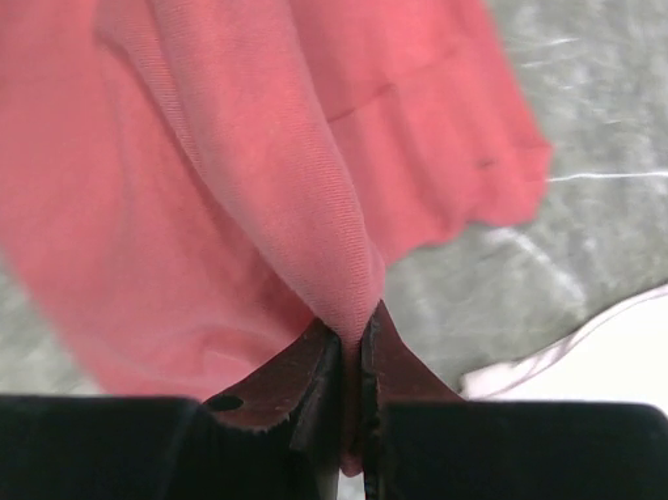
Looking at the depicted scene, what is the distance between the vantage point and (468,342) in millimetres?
298

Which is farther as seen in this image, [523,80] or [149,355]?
[523,80]

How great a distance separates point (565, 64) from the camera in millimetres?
268

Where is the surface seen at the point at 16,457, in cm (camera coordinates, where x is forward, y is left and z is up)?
(3.3, 2.0, -1.3)

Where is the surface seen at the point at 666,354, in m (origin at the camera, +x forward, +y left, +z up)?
(0.299, -0.203, -0.064)

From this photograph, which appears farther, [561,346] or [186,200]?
[561,346]

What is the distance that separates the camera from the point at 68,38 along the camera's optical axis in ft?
0.68

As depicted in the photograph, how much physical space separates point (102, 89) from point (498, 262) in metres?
0.21

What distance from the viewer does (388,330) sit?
0.11 metres

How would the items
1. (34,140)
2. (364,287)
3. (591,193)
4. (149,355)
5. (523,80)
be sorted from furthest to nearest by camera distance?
(591,193), (523,80), (149,355), (34,140), (364,287)

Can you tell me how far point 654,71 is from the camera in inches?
11.13

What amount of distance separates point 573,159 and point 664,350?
0.13 meters

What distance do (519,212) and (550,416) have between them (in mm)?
264

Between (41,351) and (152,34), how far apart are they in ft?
0.49

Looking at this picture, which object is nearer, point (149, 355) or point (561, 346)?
point (149, 355)

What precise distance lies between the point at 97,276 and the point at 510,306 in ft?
0.72

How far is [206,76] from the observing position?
0.16 m

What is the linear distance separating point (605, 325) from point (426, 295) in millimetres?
115

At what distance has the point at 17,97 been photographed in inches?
8.27

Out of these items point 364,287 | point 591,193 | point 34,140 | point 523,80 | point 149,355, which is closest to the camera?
point 364,287

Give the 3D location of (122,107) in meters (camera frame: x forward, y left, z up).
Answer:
(0.214, 0.085, 0.058)

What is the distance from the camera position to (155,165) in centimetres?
21.8

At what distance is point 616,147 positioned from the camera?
0.29m
